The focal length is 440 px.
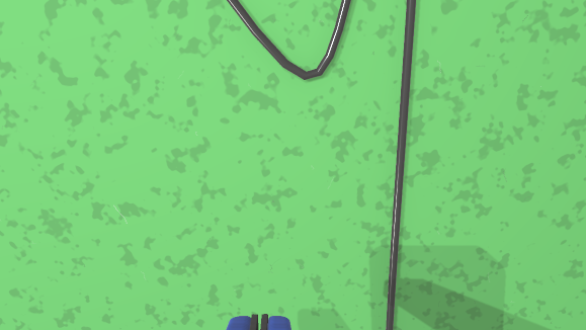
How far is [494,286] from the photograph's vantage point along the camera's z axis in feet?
0.67

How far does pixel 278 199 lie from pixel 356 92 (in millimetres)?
56

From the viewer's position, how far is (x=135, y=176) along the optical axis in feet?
0.61

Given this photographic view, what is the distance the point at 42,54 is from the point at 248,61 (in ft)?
0.26

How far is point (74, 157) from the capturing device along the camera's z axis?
182mm

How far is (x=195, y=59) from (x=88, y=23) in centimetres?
4.2

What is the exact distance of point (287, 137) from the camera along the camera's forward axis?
0.594 feet

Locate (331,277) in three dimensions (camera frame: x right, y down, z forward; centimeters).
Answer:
(1.8, 5.2, 20.2)

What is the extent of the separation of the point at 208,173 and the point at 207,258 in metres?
0.04

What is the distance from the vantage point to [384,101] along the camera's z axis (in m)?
0.18

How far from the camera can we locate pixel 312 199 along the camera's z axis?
19.0 cm

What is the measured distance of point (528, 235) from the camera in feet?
0.65

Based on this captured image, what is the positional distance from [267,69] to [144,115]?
0.05m

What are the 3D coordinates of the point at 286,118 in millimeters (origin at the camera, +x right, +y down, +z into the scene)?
(-2, -19, 179)

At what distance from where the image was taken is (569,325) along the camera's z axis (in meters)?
0.21

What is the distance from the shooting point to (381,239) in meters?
0.20

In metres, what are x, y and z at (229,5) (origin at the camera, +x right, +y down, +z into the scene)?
(-0.024, -0.060, 0.165)

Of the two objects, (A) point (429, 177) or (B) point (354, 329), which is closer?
(A) point (429, 177)

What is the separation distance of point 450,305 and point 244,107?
0.438 ft
